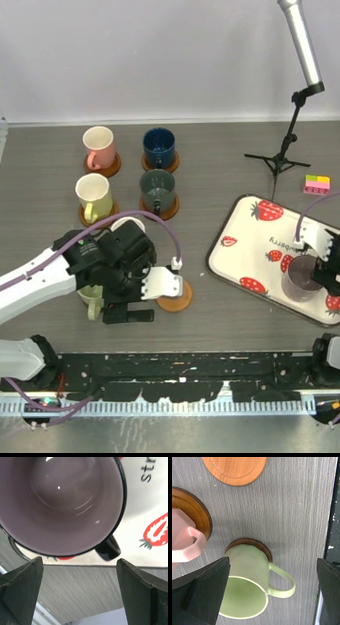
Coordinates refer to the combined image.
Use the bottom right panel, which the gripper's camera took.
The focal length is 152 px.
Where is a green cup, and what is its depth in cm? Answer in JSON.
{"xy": [246, 586], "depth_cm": 27.4}
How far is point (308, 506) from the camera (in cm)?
23.5
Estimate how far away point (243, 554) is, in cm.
23.0
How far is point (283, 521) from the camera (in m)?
0.249
